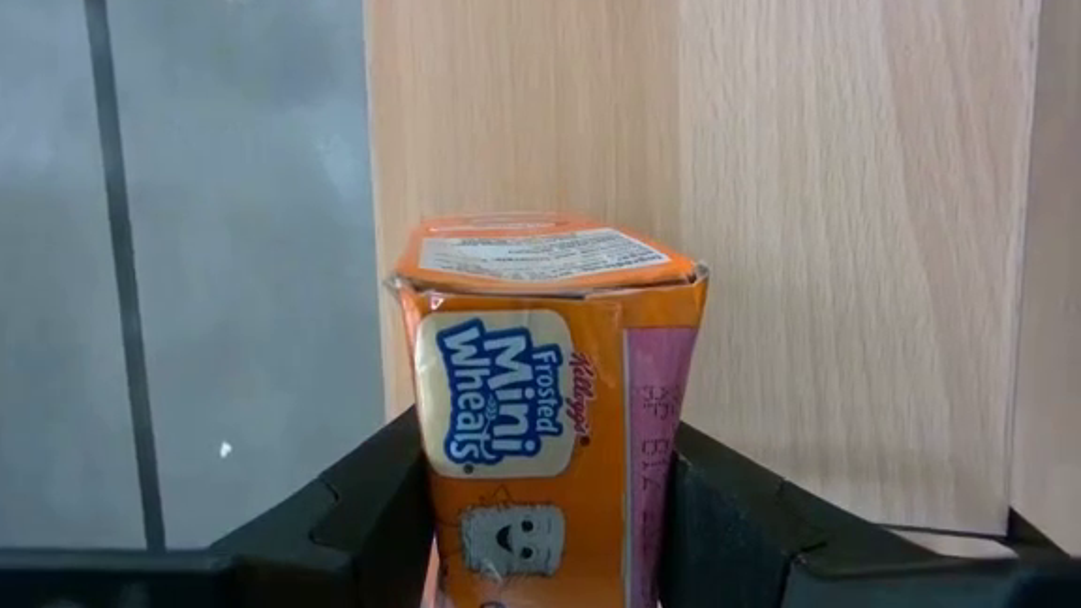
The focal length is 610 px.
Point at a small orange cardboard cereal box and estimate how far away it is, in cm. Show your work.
Pixel: (552, 304)
Opposite edges: (423, 436), (670, 436)
Apparent size = 670 - 423 = 247 px
Physical size ~ 3.2 cm
Distance from the camera = focal length * physical size / apparent size = 610 * 3.2 / 247 = 7.9 cm
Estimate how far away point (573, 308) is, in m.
0.075
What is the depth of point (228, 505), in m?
1.606
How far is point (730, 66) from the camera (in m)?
0.175
